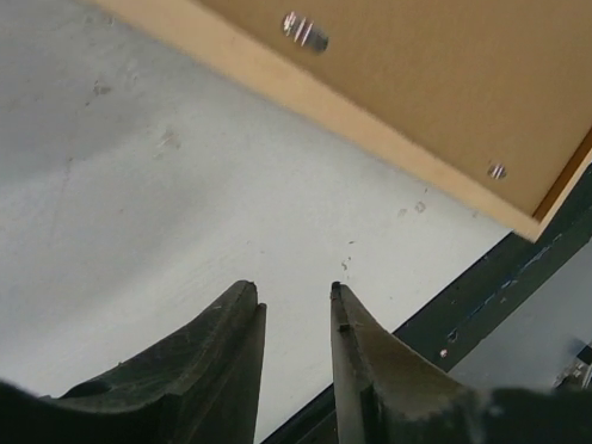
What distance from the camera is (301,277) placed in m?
0.285

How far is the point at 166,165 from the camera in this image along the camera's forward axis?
0.654 ft

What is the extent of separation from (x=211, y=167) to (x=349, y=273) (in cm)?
13.1

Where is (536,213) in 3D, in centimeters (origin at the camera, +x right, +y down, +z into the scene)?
(19.3, -0.7, 40.7)

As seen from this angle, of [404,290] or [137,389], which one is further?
[404,290]

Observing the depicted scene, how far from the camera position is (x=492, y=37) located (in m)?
0.263

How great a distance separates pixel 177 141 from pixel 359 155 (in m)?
0.102

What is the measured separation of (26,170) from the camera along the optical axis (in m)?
0.169

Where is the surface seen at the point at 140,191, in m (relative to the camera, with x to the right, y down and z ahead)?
(-0.059, -0.011, 0.198)

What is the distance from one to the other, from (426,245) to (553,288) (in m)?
0.308

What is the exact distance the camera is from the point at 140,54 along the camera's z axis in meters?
0.172

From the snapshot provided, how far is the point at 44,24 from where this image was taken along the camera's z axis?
0.151m

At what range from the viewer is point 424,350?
17.14 inches

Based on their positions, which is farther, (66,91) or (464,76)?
(464,76)

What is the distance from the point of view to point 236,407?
0.106m

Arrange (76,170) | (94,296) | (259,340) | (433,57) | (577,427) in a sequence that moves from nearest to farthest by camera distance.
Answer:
(577,427) → (259,340) → (76,170) → (94,296) → (433,57)

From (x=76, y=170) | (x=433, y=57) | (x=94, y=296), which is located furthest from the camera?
(x=433, y=57)

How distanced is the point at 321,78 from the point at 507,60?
0.136m

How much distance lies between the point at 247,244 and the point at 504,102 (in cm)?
17.5

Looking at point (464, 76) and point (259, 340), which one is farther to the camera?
point (464, 76)

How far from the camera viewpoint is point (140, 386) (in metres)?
0.075

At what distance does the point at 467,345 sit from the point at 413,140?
11.92 inches

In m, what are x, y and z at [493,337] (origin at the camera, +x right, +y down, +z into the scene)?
(0.208, 0.121, 0.532)
